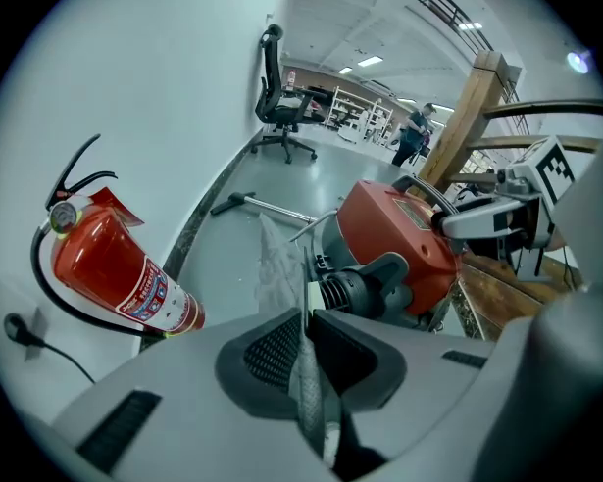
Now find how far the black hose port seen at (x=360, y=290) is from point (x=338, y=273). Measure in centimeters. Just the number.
2.8
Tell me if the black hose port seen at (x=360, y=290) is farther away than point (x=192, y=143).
no
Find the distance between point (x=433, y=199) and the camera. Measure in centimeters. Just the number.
15.4
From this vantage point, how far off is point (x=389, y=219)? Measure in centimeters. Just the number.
13.7
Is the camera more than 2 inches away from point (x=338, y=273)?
yes
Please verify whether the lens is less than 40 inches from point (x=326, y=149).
no
